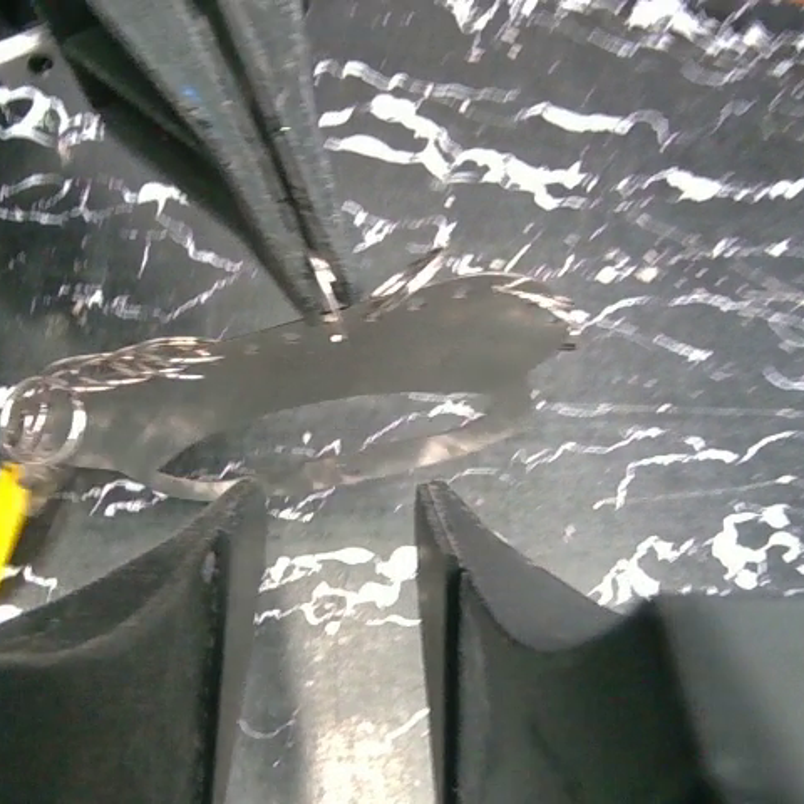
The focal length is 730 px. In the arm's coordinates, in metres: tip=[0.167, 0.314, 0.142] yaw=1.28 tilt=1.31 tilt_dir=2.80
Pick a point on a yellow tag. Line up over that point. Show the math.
Yellow tag: at (5, 511)
Going straight down, the gripper lands at: (281, 603)
Error right in the picture: about -0.090 m
Error up in the picture: about 0.022 m
Picture right, in the arm's axes = (cos(yaw), sin(yaw)) = (cos(1.28), sin(1.28)) = (0.287, 0.958)
Picture up, in the arm's axes = (-sin(yaw), cos(yaw)) = (-0.958, 0.287)
Move = error right * picture right + error up * picture up = -0.090 * (0.287, 0.958) + 0.022 * (-0.958, 0.287) = (-0.047, -0.080) m
Target = tip + move = (0.167, 0.314) + (-0.047, -0.080) = (0.120, 0.234) m
Distance to move = sqrt((-0.047)^2 + (-0.080)^2) = 0.093 m
Already lined up (within 0.02 m)? 0.093 >= 0.02, so no
